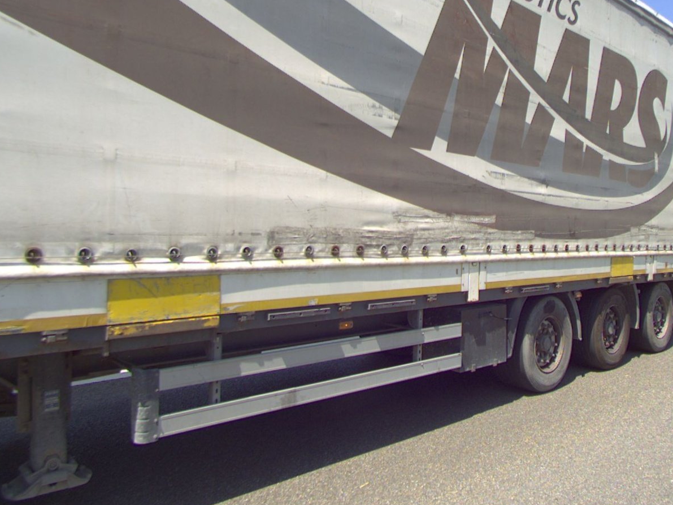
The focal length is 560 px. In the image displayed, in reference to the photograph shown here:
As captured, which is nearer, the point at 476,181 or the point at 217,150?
the point at 217,150

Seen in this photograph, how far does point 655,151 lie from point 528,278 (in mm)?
2876

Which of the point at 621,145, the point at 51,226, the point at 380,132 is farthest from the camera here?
the point at 621,145

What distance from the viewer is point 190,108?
9.46ft

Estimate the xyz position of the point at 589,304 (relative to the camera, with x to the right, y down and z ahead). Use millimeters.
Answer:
(2664, 528, 5726)

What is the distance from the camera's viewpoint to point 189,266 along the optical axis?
113 inches

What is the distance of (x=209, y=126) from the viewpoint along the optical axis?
296 centimetres

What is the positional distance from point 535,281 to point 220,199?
3021mm

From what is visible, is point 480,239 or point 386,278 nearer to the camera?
point 386,278

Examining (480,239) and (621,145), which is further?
(621,145)

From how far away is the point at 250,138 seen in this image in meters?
3.10

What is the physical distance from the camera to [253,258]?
3077 mm

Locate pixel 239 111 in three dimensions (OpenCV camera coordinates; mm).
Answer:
(-511, -718, 2997)

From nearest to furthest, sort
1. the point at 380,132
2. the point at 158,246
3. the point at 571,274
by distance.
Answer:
the point at 158,246 → the point at 380,132 → the point at 571,274

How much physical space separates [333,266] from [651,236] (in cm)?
461

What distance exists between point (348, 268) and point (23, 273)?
175cm

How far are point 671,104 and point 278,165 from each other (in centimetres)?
571

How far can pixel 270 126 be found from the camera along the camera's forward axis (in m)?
3.13

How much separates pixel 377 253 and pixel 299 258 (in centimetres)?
61

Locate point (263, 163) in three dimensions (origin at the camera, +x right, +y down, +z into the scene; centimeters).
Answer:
(-40, -47, 314)

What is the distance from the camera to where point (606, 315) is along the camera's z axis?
5747 millimetres

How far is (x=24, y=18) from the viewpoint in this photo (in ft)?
7.88

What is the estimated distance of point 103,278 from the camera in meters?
2.65
